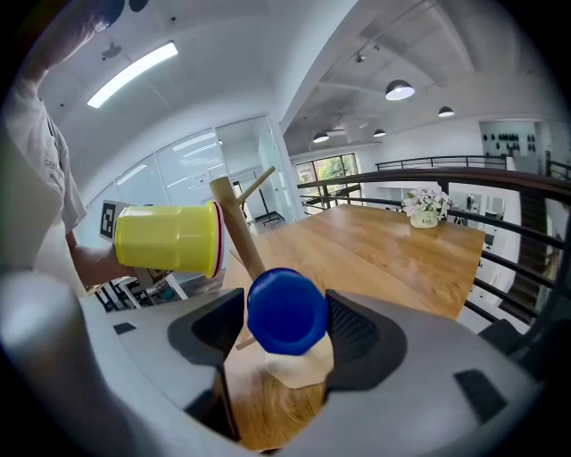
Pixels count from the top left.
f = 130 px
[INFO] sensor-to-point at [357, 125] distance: 13.4 ft
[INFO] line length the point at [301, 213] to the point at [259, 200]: 11.2 ft
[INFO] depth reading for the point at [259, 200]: 18.3 ft
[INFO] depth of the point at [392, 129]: 15.2 ft
